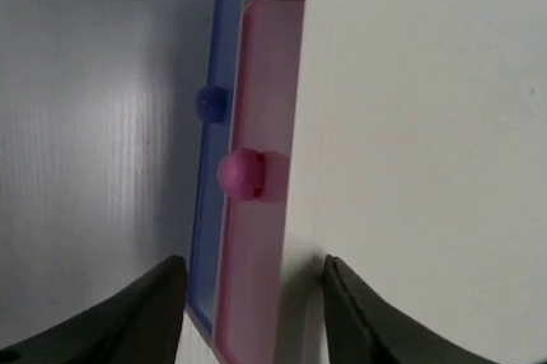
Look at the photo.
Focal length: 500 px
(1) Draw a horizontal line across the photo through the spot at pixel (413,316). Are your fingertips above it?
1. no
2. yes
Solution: 2.
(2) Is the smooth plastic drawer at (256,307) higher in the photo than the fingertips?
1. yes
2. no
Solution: 2.
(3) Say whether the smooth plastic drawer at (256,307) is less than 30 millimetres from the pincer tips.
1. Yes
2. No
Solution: 1.
